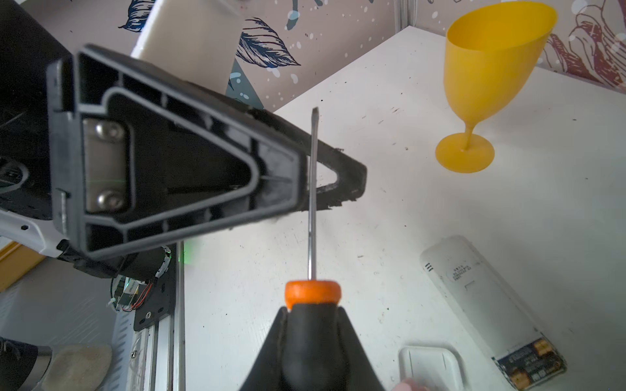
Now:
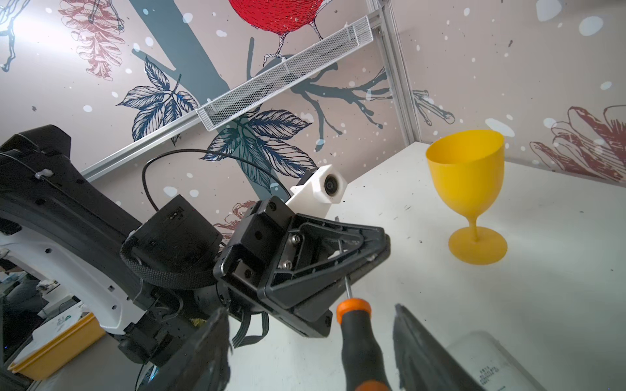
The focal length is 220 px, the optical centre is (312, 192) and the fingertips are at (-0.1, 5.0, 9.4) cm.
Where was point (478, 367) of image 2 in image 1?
[453, 266]
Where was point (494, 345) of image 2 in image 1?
[470, 248]
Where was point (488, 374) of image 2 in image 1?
[461, 272]
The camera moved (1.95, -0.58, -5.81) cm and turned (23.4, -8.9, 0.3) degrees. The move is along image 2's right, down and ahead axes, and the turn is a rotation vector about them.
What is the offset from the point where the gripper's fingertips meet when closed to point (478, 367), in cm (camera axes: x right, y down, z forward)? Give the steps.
In image 1: (453, 266)
Lens distortion: small
With the camera's turn undone = (453, 266) rotated by (-23.4, 8.9, -0.3) degrees = (564, 413)
Disparity in x = 564 - 478 = 86 px
Pixels from centre = 564 - 312 = 252 px
Depth = (focal length * move right - pixels from centre * move ahead) / disparity = (220 * 1.95 - 252 * (-5.81)) / 86 = (429 - (-1464.12)) / 86 = 1893.12 / 86 = 22.0 cm
Right of the camera ~ 16.7 cm
Down from the camera ~ 16.5 cm
Offset = (right, down, depth) - fingertips = (16.7, 16.5, 22.0) - (-0.1, 5.0, 9.4) = (16.8, 11.5, 12.6) cm
Between the fingers? no
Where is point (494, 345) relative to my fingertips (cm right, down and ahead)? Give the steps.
In image 1: (470, 248)
Lens distortion: small
With the camera's turn undone = (470, 248) rotated by (-23.4, 8.9, -0.3) degrees = (581, 382)
Disparity in x = 581 - 494 = 87 px
Pixels from centre = 581 - 312 = 269 px
Depth = (focal length * move right - pixels from centre * move ahead) / disparity = (220 * 1.95 - 269 * (-5.81)) / 87 = (429 - (-1562.89)) / 87 = 1991.89 / 87 = 22.9 cm
Right of the camera ~ 19.1 cm
Down from the camera ~ 15.0 cm
Offset = (right, down, depth) - fingertips = (19.1, 15.0, 22.9) - (-0.1, 5.0, 9.4) = (19.2, 10.0, 13.5) cm
Between the fingers? no
